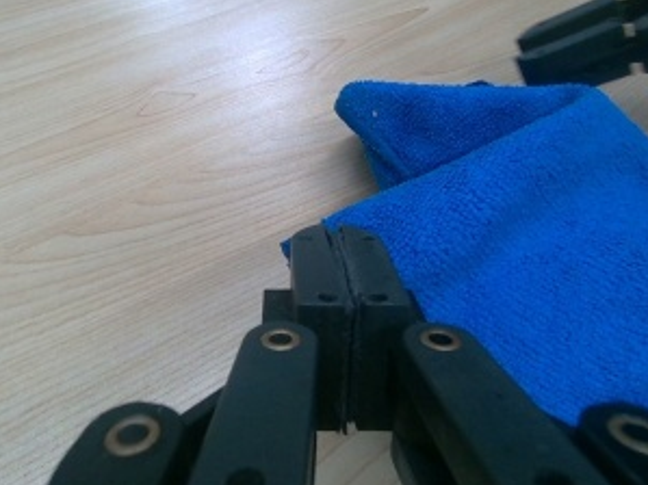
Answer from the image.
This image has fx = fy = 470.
the cloth near (560,260) ↔ pixel (356,96) distance: 97 mm
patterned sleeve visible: 0
